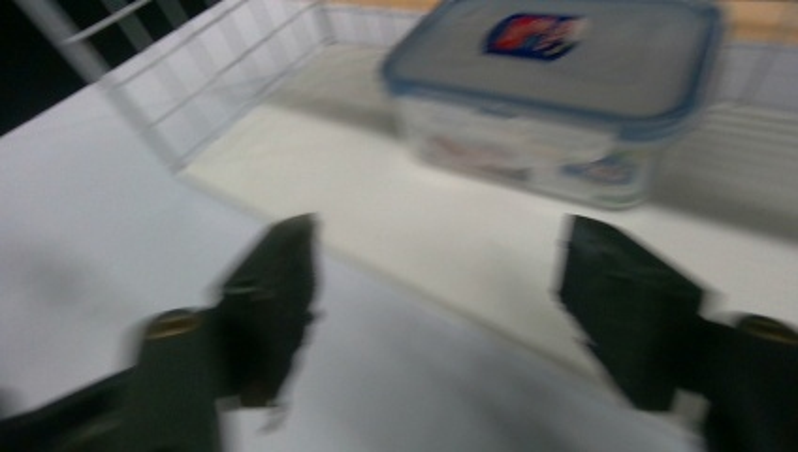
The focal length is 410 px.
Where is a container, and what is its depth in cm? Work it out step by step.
Location: (550, 89)
Endpoints: (398, 104), (702, 104)
Span in pixels = 702 - 398 = 304 px
True span ~ 10.9 cm
Depth = focal length * true span / span in pixels = 410 * 10.9 / 304 = 14.7 cm
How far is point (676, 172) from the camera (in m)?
0.176
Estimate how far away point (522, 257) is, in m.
0.165
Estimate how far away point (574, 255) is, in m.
0.088
